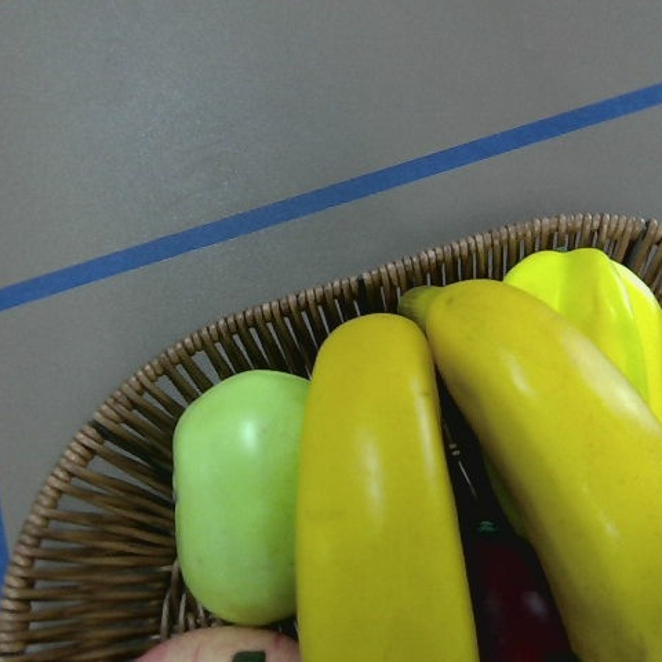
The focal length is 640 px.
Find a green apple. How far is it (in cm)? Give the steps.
Position in the image: (239, 483)
Edge pixels: (228, 621), (242, 373)
Size in the image = √((242 − 228)² + (621 − 373)²) = 248 px
True size ≈ 7.2 cm
Distance = focal length × true size ÷ size in the image = 640 × 7.2 ÷ 248 = 18.6 cm
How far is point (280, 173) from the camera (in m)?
0.28
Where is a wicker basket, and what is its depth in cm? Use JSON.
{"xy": [115, 457], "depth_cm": 22.1}
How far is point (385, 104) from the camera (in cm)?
29.3
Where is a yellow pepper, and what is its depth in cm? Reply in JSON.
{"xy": [610, 317], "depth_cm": 19.3}
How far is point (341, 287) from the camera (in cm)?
22.5
